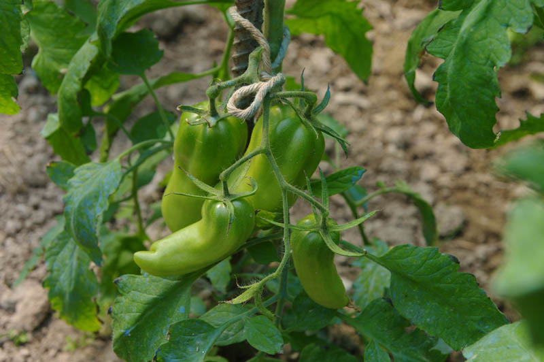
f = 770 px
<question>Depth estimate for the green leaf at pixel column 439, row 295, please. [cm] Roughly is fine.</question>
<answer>It's 52 centimetres away.</answer>
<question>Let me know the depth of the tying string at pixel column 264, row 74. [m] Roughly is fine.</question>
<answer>Close to 0.50 metres.</answer>
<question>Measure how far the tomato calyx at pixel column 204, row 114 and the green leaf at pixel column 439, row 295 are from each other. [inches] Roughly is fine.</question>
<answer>Straight line: 8 inches.</answer>
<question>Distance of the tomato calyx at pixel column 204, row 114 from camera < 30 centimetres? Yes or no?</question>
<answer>No</answer>
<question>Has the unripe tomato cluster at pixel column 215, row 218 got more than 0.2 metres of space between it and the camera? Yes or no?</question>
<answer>Yes</answer>
